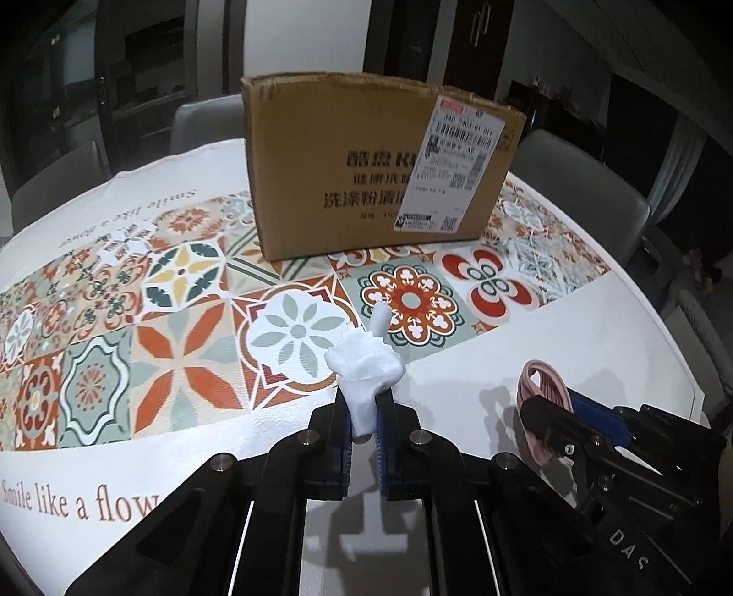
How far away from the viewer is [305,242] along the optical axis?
22.6 cm

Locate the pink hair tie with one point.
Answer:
(541,380)

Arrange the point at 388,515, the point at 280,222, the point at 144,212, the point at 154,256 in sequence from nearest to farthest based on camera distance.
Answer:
1. the point at 388,515
2. the point at 280,222
3. the point at 154,256
4. the point at 144,212

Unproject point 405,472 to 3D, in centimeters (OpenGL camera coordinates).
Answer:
(1.2, -4.4, -6.8)

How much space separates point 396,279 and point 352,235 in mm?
53

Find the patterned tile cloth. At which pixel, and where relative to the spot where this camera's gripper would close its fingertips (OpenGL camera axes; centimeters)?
[183,321], offset (-13.8, 2.8, -5.5)

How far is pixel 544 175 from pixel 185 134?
2.635ft

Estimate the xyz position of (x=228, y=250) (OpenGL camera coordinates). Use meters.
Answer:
(-0.127, 0.058, -0.240)

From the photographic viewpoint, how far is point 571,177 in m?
0.42

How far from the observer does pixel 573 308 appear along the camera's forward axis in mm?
242

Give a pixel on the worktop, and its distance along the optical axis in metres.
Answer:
[572,330], 0.221 metres

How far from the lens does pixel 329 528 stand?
114mm

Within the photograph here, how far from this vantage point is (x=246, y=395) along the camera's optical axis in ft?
0.51

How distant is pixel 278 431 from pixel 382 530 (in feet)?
0.26

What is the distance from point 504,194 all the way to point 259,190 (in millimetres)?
406

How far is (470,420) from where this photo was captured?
16.1 centimetres

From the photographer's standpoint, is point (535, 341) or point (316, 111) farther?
point (535, 341)

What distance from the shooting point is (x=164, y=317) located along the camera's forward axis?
184 millimetres

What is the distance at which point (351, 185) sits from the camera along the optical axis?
7.71 inches

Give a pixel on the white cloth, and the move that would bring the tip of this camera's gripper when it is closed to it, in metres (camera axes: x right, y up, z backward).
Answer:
(363,361), offset (0.001, 0.015, 0.022)
